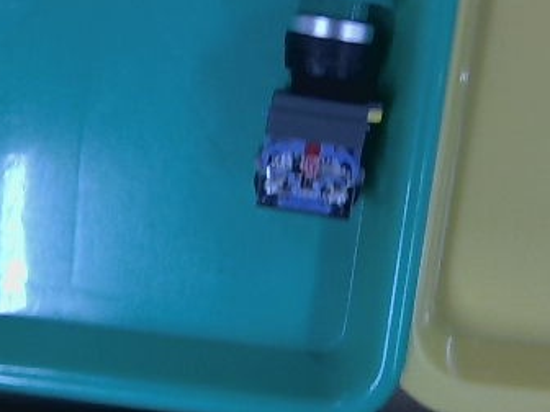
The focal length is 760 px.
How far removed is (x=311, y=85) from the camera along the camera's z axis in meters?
0.245

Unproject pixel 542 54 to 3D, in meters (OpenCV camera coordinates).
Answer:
(0.098, -0.055, 0.273)

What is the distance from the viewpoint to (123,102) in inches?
11.01

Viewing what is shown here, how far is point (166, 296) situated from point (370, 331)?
79mm

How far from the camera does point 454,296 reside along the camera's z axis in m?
0.289

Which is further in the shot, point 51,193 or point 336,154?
point 51,193

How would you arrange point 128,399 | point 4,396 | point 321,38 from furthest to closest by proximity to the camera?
point 4,396
point 128,399
point 321,38

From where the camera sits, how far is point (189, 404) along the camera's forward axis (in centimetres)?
27.1

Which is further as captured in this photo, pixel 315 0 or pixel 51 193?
pixel 51 193

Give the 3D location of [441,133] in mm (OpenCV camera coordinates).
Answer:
(56, -25, 254)

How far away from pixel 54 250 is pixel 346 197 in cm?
11.5

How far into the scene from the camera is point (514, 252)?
0.286 metres

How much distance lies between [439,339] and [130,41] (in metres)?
0.156

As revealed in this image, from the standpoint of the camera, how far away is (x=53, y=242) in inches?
11.41

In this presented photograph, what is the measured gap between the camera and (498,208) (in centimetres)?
28.3

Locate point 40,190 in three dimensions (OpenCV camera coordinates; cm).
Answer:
(-8.7, -0.6, 28.7)

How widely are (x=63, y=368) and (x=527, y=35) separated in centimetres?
20.6

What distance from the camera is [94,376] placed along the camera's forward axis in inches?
10.77

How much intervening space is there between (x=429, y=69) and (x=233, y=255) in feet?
0.328

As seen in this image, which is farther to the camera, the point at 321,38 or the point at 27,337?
the point at 27,337

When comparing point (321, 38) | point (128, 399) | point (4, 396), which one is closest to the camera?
point (321, 38)

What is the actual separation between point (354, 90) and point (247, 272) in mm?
83

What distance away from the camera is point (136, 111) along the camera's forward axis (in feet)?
0.918
